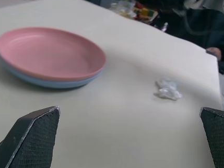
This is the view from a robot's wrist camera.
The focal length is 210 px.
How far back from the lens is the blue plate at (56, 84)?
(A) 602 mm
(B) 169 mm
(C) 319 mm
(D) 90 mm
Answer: C
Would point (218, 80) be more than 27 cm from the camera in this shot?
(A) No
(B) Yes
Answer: B
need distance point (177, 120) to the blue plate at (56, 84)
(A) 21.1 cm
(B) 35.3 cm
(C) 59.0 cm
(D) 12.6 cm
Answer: A
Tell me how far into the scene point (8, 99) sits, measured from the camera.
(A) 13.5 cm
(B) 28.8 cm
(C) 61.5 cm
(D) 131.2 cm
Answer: B
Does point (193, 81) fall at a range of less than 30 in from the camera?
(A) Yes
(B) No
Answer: A
